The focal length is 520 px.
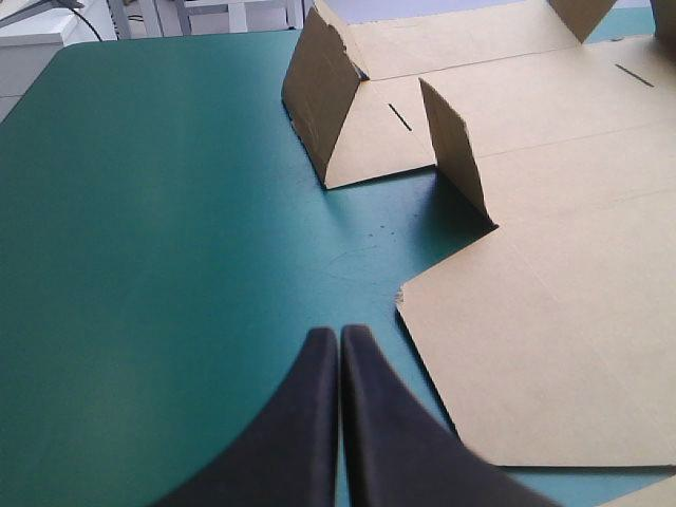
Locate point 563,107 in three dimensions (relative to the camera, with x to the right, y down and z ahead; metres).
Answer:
(0.234, -0.123, 0.537)

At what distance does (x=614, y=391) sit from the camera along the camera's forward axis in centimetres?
29.9

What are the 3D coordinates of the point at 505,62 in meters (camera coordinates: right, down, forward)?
(0.201, -0.193, 0.615)

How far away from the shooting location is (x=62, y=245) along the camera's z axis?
40.4 centimetres

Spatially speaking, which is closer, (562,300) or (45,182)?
(562,300)

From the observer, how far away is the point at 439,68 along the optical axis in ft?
2.005

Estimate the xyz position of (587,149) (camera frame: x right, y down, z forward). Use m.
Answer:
(0.231, -0.071, 0.479)

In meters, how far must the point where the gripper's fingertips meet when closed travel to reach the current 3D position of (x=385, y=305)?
0.232

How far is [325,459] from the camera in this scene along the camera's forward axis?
69mm

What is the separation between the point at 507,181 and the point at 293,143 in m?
0.200

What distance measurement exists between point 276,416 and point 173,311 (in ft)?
0.952

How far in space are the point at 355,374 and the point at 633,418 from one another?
0.857 ft

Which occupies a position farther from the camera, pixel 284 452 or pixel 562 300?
pixel 562 300

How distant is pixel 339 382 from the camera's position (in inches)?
3.93

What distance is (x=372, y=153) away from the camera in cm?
48.6

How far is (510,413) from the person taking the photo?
290 mm

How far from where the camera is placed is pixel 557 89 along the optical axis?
0.564 metres

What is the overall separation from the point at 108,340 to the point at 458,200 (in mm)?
281

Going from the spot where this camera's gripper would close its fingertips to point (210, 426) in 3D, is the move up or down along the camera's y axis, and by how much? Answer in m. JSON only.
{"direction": "down", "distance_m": 0.078}

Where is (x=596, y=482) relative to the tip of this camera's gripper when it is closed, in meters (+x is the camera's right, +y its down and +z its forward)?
(0.128, 0.095, 0.141)

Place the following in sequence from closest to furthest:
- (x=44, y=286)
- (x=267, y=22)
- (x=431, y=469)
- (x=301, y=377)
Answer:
(x=431, y=469)
(x=301, y=377)
(x=44, y=286)
(x=267, y=22)

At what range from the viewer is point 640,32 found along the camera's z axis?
66.9cm

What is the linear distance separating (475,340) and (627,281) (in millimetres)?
122

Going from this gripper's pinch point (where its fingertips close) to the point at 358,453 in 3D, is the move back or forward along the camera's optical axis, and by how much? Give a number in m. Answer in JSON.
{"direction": "back", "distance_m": 0.046}

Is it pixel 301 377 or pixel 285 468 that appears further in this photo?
pixel 301 377

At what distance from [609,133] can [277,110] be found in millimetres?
327

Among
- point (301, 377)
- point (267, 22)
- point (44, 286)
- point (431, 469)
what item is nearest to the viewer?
point (431, 469)
